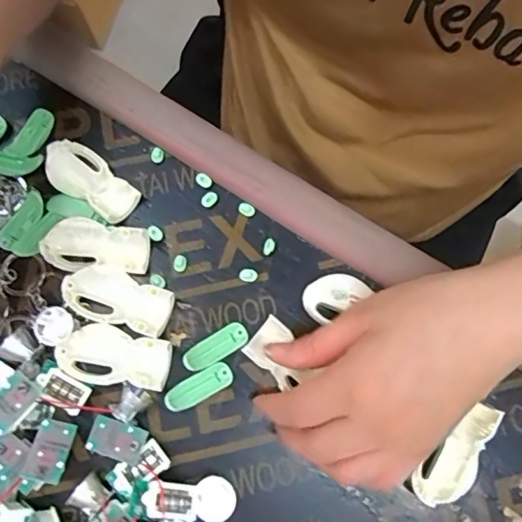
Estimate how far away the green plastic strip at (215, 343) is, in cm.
30.2
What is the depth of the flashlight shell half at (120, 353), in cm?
29.9
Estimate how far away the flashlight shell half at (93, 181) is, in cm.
32.5
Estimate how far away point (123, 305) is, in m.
0.30
